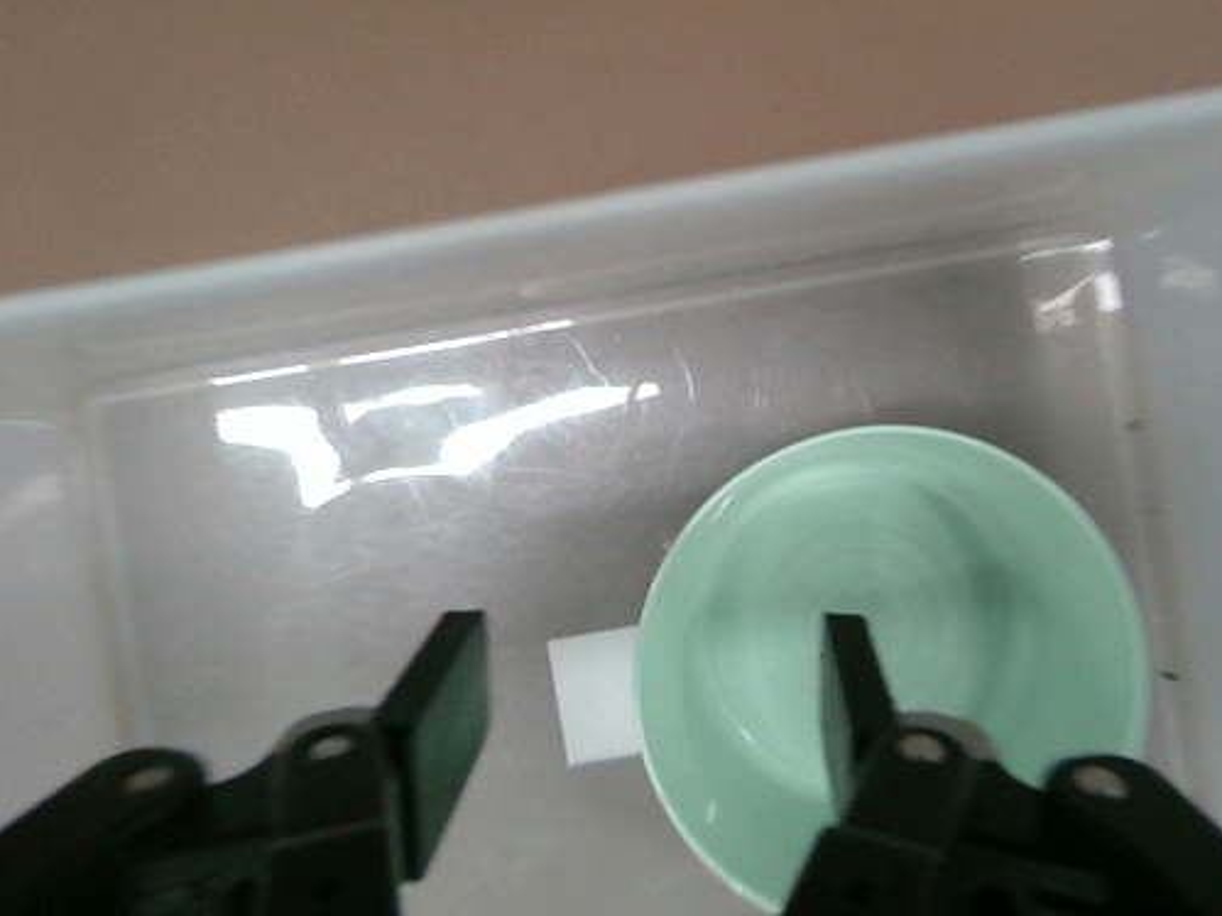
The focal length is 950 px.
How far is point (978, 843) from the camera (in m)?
0.104
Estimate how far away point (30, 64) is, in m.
0.264
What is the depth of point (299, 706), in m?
0.263
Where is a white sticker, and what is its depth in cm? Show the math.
Position in the image: (586, 699)
Opposite edges: (590, 632), (610, 761)
Span in pixels = sqrt((610 - 590)^2 + (761 - 632)^2) = 131 px
True span ≈ 3.6 cm
Depth = focal length * true span / span in pixels = 950 * 3.6 / 131 = 26.1 cm
